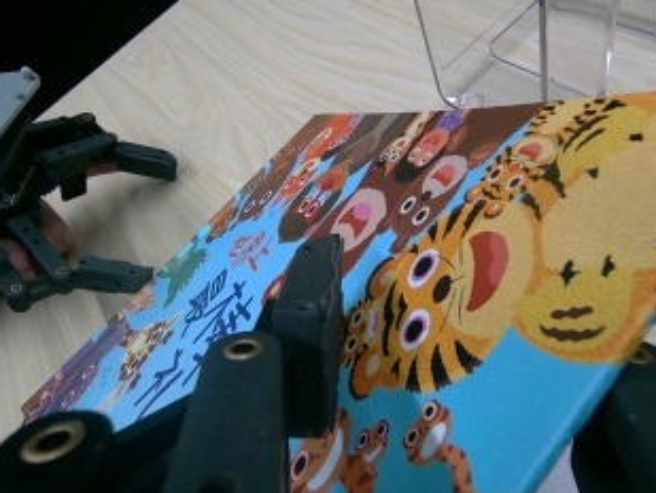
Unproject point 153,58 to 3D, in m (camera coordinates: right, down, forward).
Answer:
(-0.170, -0.185, 0.468)

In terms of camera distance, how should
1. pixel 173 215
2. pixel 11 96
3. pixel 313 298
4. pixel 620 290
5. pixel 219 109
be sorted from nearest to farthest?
pixel 620 290
pixel 313 298
pixel 11 96
pixel 173 215
pixel 219 109

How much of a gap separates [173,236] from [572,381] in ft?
1.00

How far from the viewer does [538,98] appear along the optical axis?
258 millimetres

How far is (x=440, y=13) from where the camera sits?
0.878ft

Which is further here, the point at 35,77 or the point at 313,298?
the point at 35,77

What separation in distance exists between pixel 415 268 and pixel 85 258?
0.801 ft

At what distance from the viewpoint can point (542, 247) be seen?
0.247 feet

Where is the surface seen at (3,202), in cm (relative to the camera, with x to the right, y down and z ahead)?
(-18.4, -2.5, 27.9)

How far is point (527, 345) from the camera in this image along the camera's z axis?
67 millimetres

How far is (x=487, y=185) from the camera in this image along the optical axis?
0.10m

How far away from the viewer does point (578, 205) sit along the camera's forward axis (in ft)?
0.24

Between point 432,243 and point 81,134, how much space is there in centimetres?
30.9

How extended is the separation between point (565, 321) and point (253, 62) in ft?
1.26

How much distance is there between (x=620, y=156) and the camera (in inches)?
2.90

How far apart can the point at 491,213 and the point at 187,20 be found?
0.48 m

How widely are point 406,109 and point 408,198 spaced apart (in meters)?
0.18

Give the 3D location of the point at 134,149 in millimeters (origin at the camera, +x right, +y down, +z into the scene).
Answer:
(-136, -69, 341)

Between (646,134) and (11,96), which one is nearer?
(646,134)

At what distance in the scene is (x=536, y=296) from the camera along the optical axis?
0.07 meters

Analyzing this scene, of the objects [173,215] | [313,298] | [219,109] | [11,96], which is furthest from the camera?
[219,109]

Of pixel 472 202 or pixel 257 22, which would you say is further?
pixel 257 22

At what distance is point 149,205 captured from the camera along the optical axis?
35.8 cm
